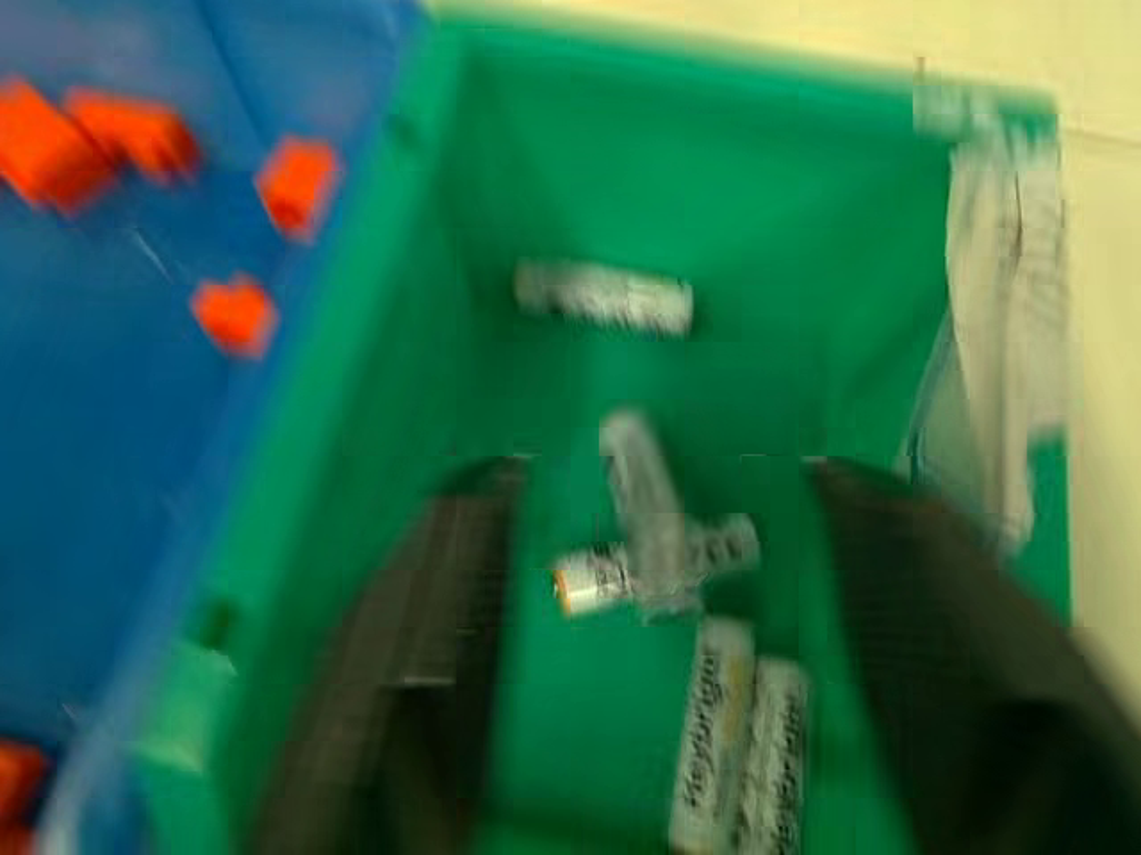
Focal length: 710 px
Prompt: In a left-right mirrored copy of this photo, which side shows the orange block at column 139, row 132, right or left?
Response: right

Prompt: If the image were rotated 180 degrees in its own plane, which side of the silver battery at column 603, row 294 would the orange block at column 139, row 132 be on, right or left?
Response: right

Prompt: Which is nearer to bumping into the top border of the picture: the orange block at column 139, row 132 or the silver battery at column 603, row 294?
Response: the orange block

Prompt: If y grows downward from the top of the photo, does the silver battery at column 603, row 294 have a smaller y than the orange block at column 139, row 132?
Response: no

